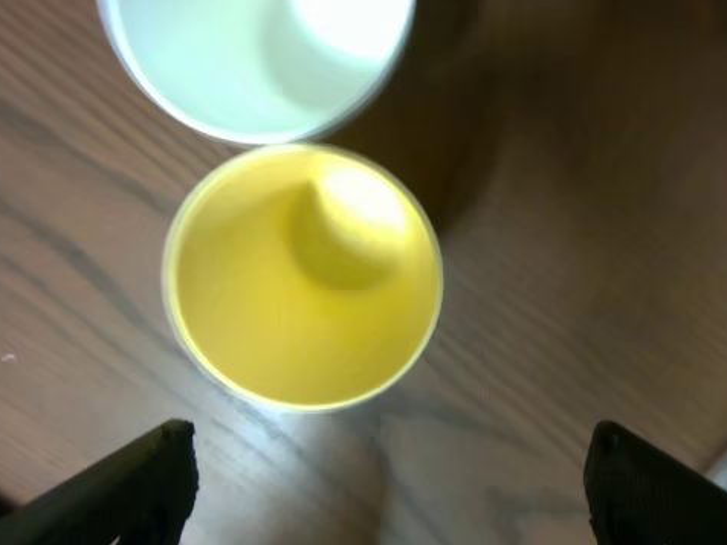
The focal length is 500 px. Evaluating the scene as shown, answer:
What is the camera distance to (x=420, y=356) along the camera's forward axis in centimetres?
22.5

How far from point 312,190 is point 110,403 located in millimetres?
150

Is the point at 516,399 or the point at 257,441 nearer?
the point at 516,399

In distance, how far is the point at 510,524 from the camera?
24.1 centimetres

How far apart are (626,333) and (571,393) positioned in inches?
1.42

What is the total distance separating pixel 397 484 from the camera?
0.797ft

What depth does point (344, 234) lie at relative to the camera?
0.688ft

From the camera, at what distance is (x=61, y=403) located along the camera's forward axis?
0.25 metres

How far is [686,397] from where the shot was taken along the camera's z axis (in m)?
0.21

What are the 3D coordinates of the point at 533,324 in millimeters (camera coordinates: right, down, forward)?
(75, 23, 215)

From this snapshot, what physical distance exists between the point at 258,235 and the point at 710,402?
21.0cm

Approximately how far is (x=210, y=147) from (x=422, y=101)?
0.299ft

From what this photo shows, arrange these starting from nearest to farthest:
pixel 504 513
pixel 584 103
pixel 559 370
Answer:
1. pixel 584 103
2. pixel 559 370
3. pixel 504 513

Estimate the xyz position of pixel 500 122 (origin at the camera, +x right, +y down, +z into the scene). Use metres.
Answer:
(0.055, -0.060, 0.196)

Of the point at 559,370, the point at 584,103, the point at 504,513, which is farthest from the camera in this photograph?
the point at 504,513

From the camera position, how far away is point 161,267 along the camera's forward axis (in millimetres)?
228

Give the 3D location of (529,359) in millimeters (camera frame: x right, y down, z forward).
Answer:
(75, 39, 219)

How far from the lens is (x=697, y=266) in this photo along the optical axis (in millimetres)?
201

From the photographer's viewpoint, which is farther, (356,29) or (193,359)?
(193,359)

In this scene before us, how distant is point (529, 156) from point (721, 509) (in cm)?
16.0

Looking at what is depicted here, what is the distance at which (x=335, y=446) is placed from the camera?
0.792 ft

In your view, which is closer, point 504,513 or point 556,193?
point 556,193

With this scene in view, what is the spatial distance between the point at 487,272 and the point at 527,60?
0.283ft
